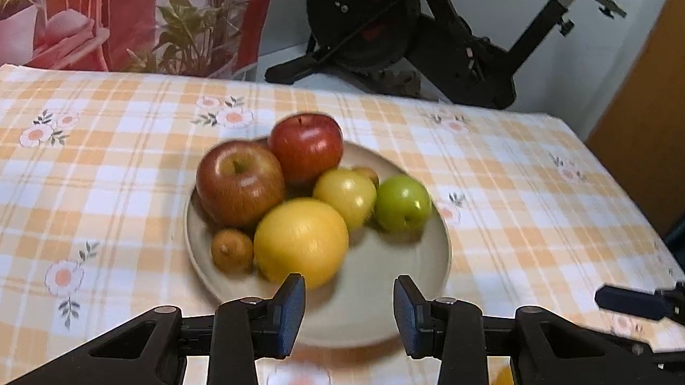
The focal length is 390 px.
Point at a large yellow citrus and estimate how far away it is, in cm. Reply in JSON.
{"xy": [304, 237], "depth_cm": 23.1}
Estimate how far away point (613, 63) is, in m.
1.09
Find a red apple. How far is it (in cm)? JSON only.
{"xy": [307, 142], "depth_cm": 28.9}
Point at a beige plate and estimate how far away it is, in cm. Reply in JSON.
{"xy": [350, 312], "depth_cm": 25.6}
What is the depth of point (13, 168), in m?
0.26
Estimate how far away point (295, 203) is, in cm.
24.3
